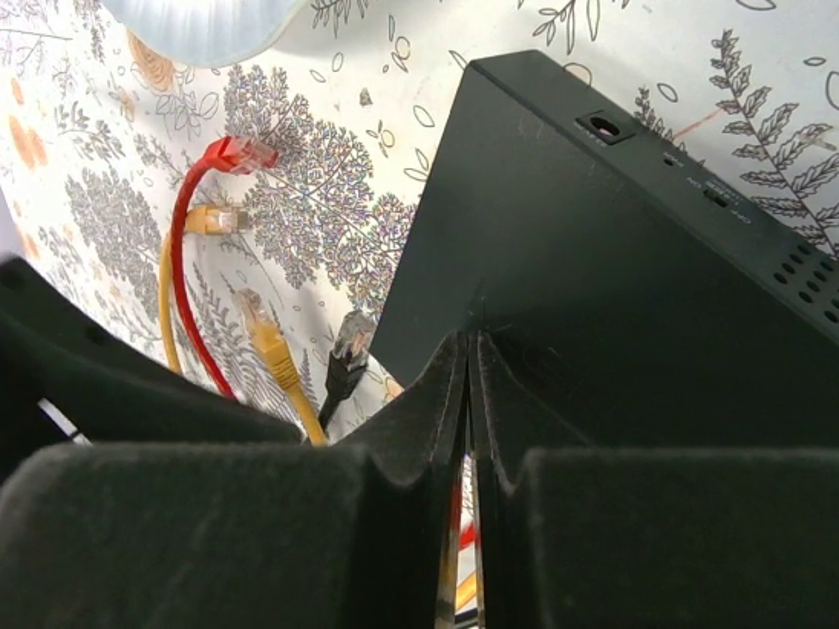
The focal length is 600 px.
Which way, and how far, should the hand shift sideways to be centered on the yellow plug near x=268, y=342? Report lengths in centimeters. No need to be exact. Answer in JSON. Positive means left.
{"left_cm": 9}

Relative to my fingertips, how far to the side is the connector near x=238, y=155? Report lengths in centimeters. No need to be exact. Answer in JSON. Use signs: + is left.
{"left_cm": 9}

Would a 20 centimeters advance of the TCP along its approach vector fall short of the connector near x=238, y=155? Answer in JSON.
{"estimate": false}

